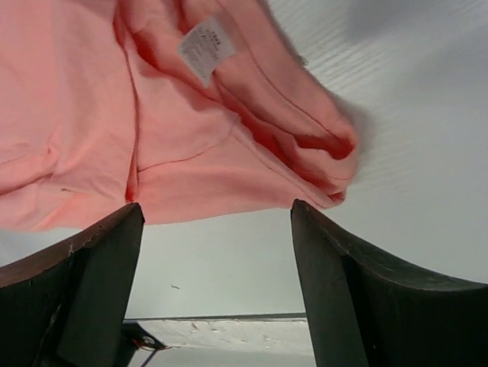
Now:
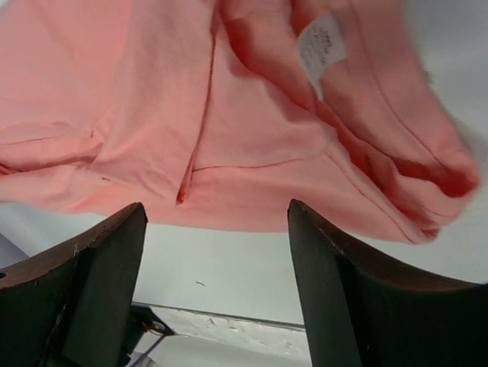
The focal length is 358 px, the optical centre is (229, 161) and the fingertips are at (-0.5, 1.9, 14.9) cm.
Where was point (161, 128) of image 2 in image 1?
[104, 135]
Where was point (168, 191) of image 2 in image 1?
[118, 192]
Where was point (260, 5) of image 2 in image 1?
[153, 16]
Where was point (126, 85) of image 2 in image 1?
[65, 98]
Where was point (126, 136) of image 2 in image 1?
[77, 147]
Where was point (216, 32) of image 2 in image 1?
[124, 42]
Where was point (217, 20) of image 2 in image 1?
[123, 32]
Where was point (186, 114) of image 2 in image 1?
[121, 118]
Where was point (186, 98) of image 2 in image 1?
[117, 104]
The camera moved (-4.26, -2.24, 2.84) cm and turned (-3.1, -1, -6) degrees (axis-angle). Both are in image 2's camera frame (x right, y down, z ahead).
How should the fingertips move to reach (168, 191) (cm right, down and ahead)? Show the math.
Match in image 1: (118, 192)
Lens distortion: small
With the camera's turn undone = (118, 192) rotated by (3.1, 1, 6) degrees = (123, 161)
Parallax in x = 123 - 168 = -45 px
Pixels from centre = 123 - 229 = -106 px
Depth = (focal length * move right - pixels from centre * move ahead) / parallax = (358 * (-4.26) - (-106) * 2.84) / (-45) = (-1525.08 - (-301.04)) / (-45) = -1224.04 / (-45) = 27.2 cm
Right of the camera = (x - centre x) * depth / focal length = (168 - 229) * 27.2 / 358 = -4.6 cm
Down from the camera = (y - centre y) * depth / focal length = (191 - 161) * 27.2 / 358 = 2.3 cm
From the fingertips = (right, down, depth) - fingertips = (-4.6, 2.3, 27.2) - (-0.5, 1.9, 14.9) = (-4.1, 0.4, 12.3) cm
Would the fingertips close on that exact spot? no
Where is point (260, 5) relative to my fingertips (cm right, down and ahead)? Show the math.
Match in image 1: (153, 16)
Lens distortion: small
With the camera's turn undone = (153, 16) rotated by (3.1, 1, 6) degrees = (175, -14)
Parallax in x = 175 - 260 = -85 px
Pixels from centre = 175 - 229 = -54 px
Depth = (focal length * move right - pixels from centre * move ahead) / parallax = (358 * (-4.26) - (-54) * 2.84) / (-85) = (-1525.08 - (-153.36)) / (-85) = -1371.72 / (-85) = 16.1 cm
Right of the camera = (x - centre x) * depth / focal length = (260 - 229) * 16.1 / 358 = 1.4 cm
Down from the camera = (y - centre y) * depth / focal length = (5 - 161) * 16.1 / 358 = -7.0 cm
From the fingertips = (right, down, depth) - fingertips = (1.4, -7.0, 16.1) - (-0.5, 1.9, 14.9) = (1.9, -8.9, 1.2) cm
Would the fingertips close on that exact spot? no
